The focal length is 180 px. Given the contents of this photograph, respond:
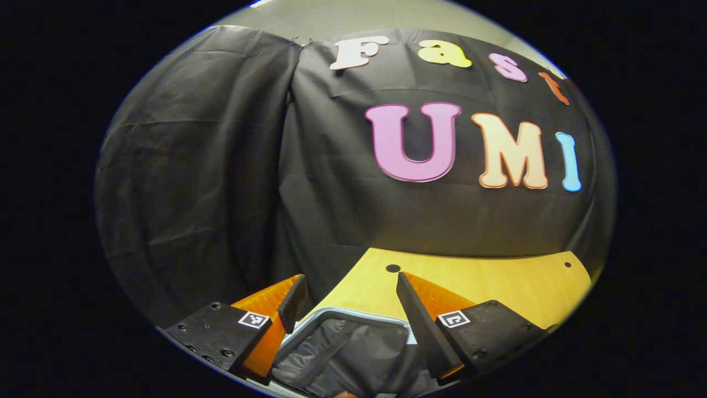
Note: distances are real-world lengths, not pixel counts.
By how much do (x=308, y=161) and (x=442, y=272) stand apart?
717 mm

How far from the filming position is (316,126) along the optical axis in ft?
2.168

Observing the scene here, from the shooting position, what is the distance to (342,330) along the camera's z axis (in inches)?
10.95

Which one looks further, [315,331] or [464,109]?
[464,109]

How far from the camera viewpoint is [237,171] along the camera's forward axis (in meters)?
0.538

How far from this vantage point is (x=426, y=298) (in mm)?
95

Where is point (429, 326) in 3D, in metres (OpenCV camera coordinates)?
(0.039, 0.072, 0.062)

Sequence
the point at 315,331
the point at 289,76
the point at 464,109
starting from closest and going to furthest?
the point at 315,331 → the point at 464,109 → the point at 289,76

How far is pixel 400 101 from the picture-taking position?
497 mm

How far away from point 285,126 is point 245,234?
56.2 centimetres

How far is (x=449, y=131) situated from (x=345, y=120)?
37.6cm

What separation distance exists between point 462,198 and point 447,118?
0.312m

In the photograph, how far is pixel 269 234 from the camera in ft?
2.358

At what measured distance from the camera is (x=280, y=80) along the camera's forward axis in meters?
0.573

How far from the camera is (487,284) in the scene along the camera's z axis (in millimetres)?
384

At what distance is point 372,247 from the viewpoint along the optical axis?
74.3 cm

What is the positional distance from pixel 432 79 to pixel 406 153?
1.104 feet

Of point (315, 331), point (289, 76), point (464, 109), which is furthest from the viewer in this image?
point (289, 76)

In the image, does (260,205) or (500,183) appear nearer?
(500,183)

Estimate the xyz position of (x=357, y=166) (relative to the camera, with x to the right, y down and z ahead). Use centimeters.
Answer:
(1.7, -15.1, 64.6)

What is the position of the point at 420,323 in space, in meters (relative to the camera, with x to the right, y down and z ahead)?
(0.039, 0.079, 0.073)

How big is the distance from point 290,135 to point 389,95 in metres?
0.466
